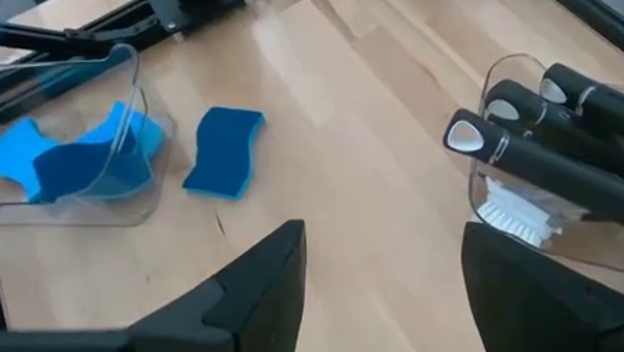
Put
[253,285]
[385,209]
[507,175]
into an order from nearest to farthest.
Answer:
[253,285] < [507,175] < [385,209]

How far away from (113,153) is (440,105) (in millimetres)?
343

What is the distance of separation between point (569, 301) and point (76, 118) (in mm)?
618

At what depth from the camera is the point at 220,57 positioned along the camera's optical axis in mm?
581

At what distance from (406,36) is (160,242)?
0.370m

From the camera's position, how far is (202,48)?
0.593 metres

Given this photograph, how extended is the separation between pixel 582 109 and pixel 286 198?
288 millimetres

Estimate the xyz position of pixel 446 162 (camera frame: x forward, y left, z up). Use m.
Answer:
(0.457, -0.140, 0.014)

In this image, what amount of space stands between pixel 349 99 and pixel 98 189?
28.1 cm

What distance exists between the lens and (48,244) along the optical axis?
0.505 meters

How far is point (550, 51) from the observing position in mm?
492

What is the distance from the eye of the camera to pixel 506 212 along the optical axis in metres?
0.369

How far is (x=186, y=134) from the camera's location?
0.536 m

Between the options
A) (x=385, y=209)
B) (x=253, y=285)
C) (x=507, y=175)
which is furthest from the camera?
(x=385, y=209)

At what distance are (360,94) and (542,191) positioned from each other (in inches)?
9.20

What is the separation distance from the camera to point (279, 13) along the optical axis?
599 millimetres

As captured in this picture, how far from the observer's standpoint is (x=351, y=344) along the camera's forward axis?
39.5cm

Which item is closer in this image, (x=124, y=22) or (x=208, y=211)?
(x=208, y=211)

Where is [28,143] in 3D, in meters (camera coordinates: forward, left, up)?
(0.544, 0.329, 0.038)

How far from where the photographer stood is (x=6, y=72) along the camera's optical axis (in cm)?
61.6

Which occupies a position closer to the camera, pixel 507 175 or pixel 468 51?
pixel 507 175

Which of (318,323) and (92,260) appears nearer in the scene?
(318,323)

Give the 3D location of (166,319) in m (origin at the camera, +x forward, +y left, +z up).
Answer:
(0.065, 0.020, -0.020)
